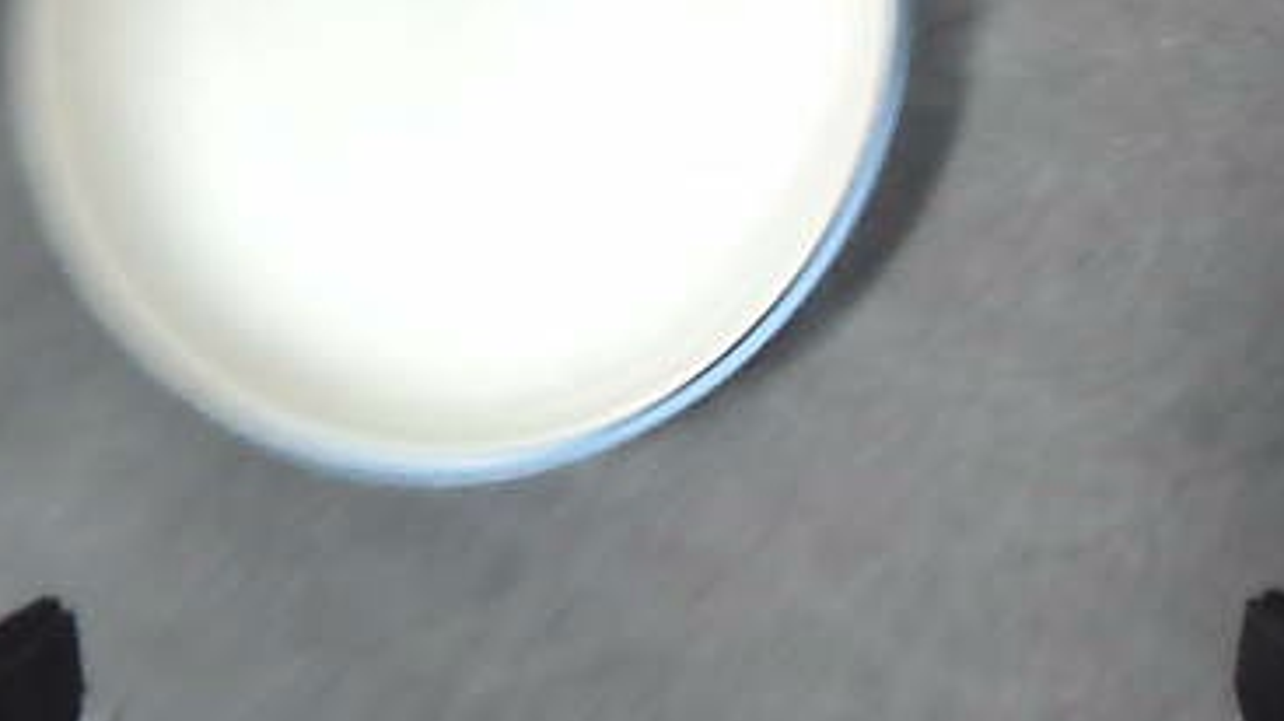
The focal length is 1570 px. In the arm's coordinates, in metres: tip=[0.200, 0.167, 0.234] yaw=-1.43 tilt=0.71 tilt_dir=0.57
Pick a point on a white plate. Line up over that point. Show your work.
White plate: at (463, 36)
Going straight down, the gripper lands at: (1009, 676)
Gap right in the picture ≈ -0.116 m
Gap up in the picture ≈ 0.144 m
Picture right, in the arm's axes = (cos(yaw), sin(yaw)) = (cos(-1.43), sin(-1.43)) = (0.140, -0.990)
Picture up, in the arm's axes = (-sin(yaw), cos(yaw)) = (0.990, 0.140)
Move = gap right × picture right + gap up × picture up = -0.116 × (0.140, -0.990) + 0.144 × (0.990, 0.140) = (0.126, 0.135) m
Target = tip + move = (0.200, 0.167) + (0.126, 0.135) = (0.326, 0.302) m
Distance to move = √(0.126² + 0.135²) = 0.185 m
Already lined up (within 0.02 m)? 0.185 ≥ 0.02, so no
